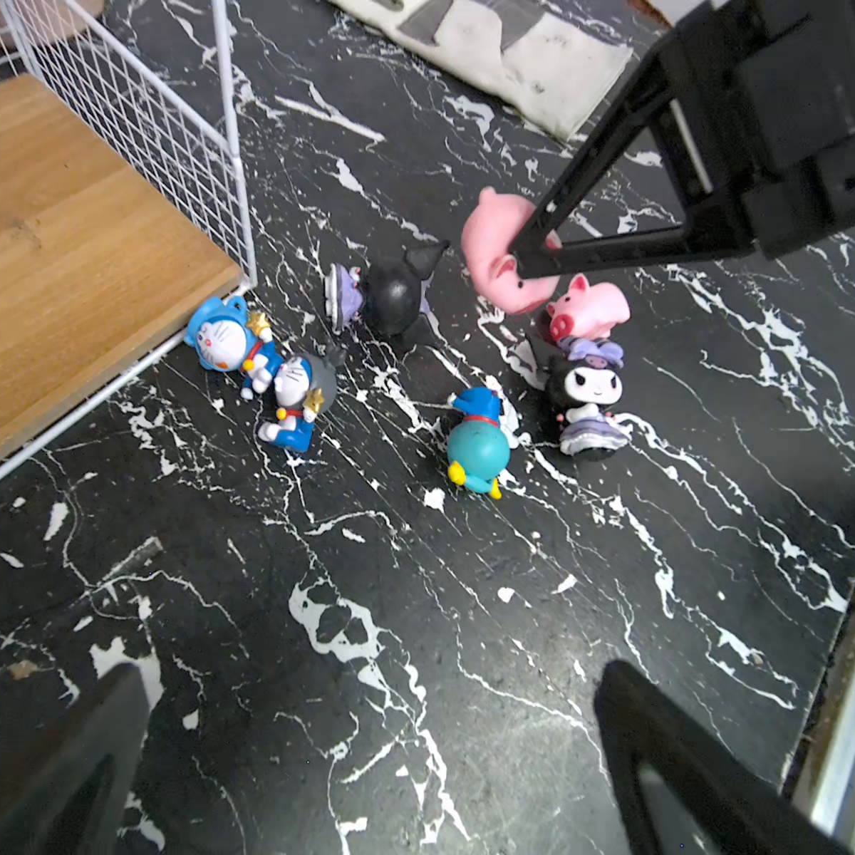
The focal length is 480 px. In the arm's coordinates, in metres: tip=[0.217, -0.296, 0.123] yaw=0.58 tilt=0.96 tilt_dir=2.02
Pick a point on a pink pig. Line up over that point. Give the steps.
Pink pig: pixel (500, 215)
Spot straight below the gripper: (327, 685)
Gap right in the image: about 0.054 m
Gap up in the image: about 0.154 m
Image right, in the arm's axes = (cos(yaw), sin(yaw)) = (cos(0.58), sin(0.58)) = (0.836, 0.548)
Image up, in the arm's axes = (-sin(yaw), cos(yaw)) = (-0.548, 0.836)
Move = gap right * image right + gap up * image up = 0.054 * (0.836, 0.548) + 0.154 * (-0.548, 0.836) = (-0.039, 0.158) m
Target = tip + move = (0.217, -0.296) + (-0.039, 0.158) = (0.178, -0.138) m
Length of the move = sqrt((-0.039)^2 + 0.158^2) = 0.163 m
Lined up before the move (within 0.02 m)? 0.163 >= 0.02, so no
